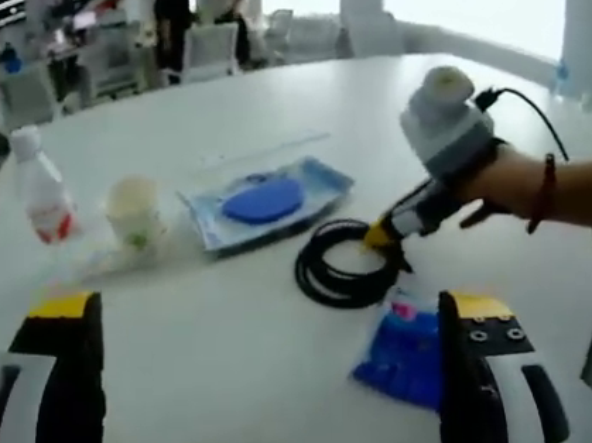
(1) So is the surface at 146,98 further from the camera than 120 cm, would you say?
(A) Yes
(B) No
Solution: (B) No
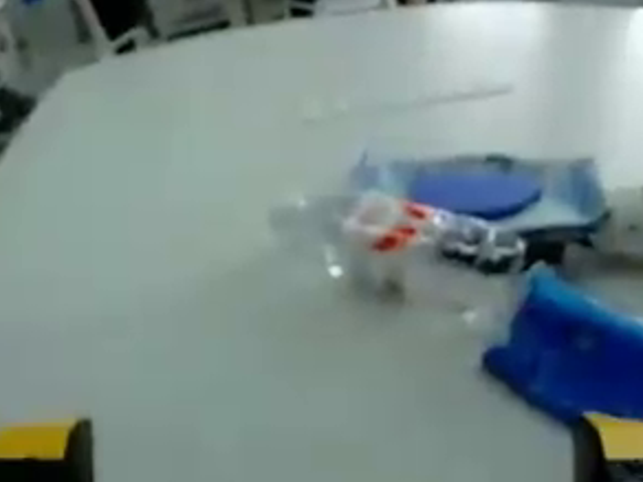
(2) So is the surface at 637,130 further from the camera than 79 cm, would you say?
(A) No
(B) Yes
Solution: (A) No
